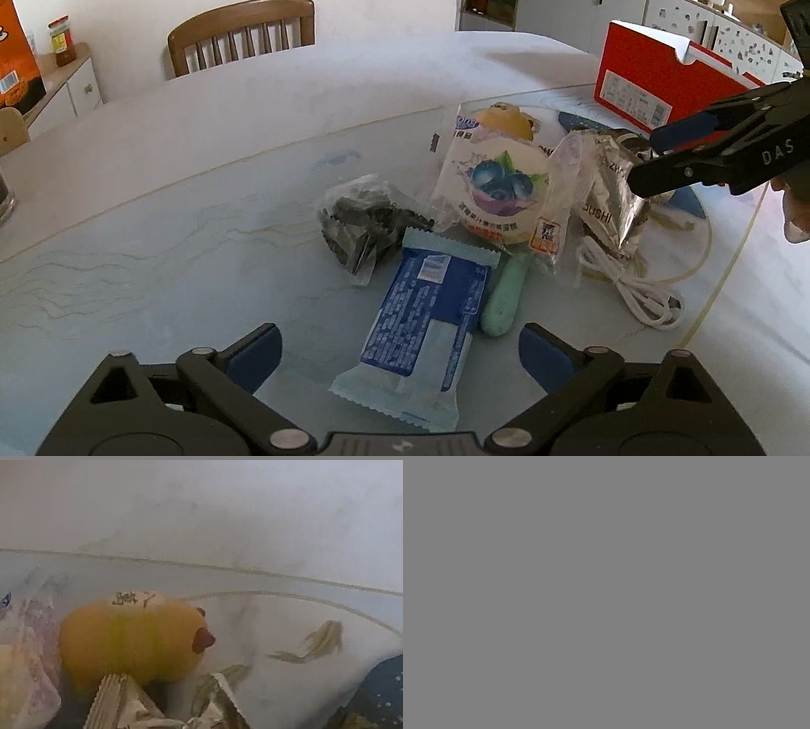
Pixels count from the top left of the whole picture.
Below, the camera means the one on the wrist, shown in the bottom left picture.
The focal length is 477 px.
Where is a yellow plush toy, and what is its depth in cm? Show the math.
Position in the image: (133, 640)
Edges: (58, 650), (209, 630)
Size in pixels = √((209 - 58)² + (650 - 630)²) = 152 px
Real size ≈ 7.5 cm
Distance from the camera = focal length × real size / size in pixels = 477 × 7.5 / 152 = 23.5 cm
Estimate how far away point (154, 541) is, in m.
0.366
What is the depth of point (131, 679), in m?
0.217
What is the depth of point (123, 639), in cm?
22.3
